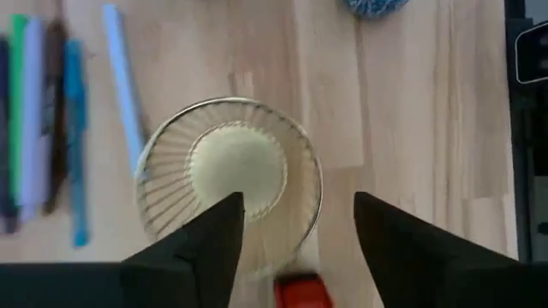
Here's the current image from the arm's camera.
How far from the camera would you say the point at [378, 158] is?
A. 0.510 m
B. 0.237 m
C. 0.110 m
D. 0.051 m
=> B
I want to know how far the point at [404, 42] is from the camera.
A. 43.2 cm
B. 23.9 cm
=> B
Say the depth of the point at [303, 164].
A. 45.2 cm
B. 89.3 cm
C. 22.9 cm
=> C
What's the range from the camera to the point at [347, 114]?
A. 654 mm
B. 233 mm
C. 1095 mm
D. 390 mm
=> B
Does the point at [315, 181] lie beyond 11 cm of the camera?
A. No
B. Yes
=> B
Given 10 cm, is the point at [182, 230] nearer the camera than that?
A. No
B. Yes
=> B
